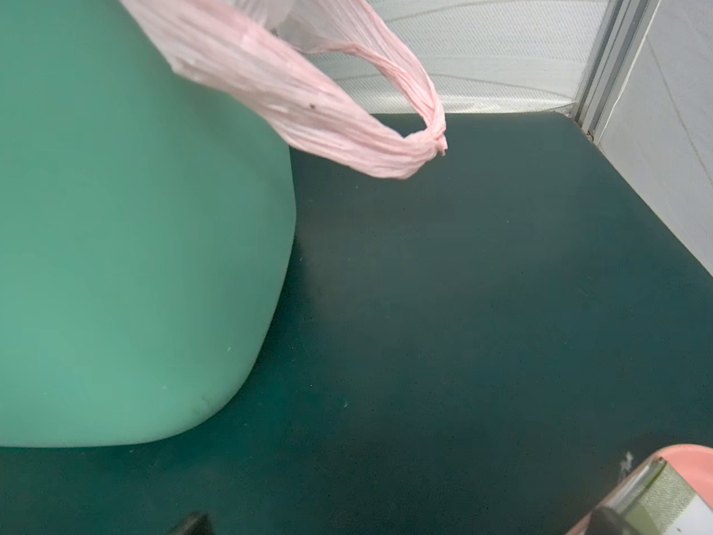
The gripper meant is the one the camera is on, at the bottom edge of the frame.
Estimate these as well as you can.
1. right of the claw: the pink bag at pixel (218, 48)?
No.
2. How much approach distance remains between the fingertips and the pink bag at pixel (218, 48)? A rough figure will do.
Approx. 4 cm.
